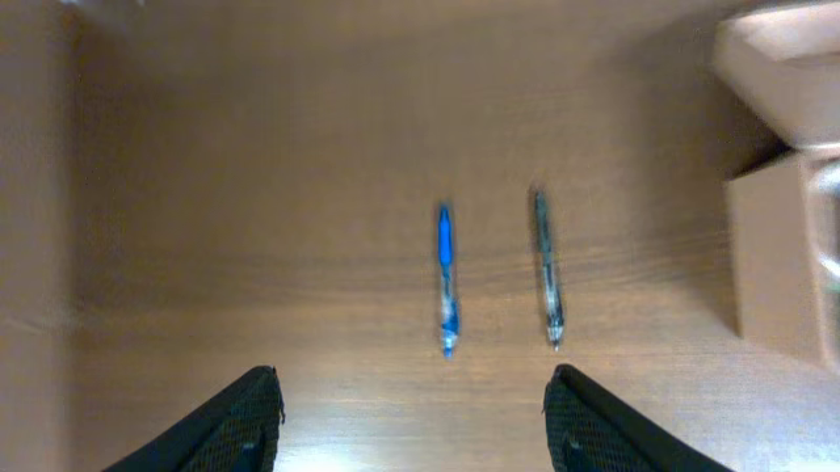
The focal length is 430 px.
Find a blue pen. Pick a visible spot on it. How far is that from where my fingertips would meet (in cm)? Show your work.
Where the fingertips would meet: at (417, 387), depth ≈ 9.5 cm
Blue pen: at (450, 325), depth ≈ 40.0 cm
Ahead = object depth - fingertip depth = 40.0 - 9.5 = 30.5 cm
Right of the fingertips ≈ 2.8 cm
Down from the fingertips ≈ 4.9 cm
Straight-line distance = √(ahead² + right² + down²) = √(30.5² + 2.8² + 4.9²) = 31.0 cm
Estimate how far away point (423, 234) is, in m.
0.412
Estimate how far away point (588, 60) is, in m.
0.387
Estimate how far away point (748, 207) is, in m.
0.323
